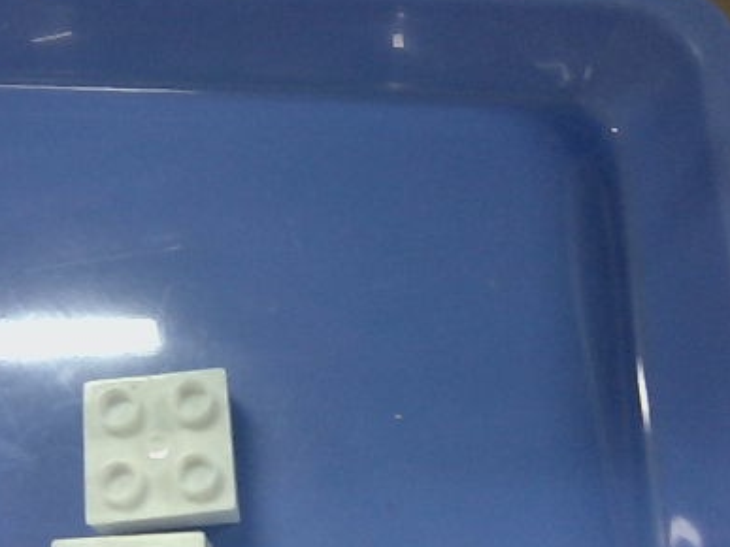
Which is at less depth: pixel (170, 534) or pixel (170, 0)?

Pixel (170, 534)

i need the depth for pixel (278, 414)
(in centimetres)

21.1 cm

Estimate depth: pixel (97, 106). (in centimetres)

24.3 cm

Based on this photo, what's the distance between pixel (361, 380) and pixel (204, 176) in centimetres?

7.1 cm

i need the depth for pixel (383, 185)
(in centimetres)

24.0 cm

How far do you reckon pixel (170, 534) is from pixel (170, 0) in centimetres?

13.6 cm

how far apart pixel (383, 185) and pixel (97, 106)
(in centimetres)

8.3 cm

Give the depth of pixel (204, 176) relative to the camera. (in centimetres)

23.7 cm

